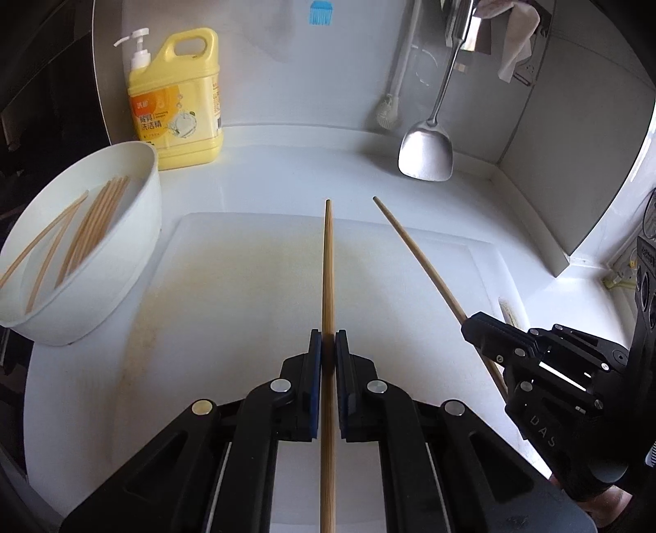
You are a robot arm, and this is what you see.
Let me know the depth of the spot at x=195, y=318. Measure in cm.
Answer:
Approximately 17.8 centimeters.
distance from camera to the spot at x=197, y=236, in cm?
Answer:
Approximately 22.9 centimeters.
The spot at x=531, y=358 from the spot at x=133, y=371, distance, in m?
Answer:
Approximately 0.271 meters.
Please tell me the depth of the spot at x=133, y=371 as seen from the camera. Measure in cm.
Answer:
Approximately 14.2 centimeters.
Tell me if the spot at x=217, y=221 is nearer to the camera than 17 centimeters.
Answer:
No.
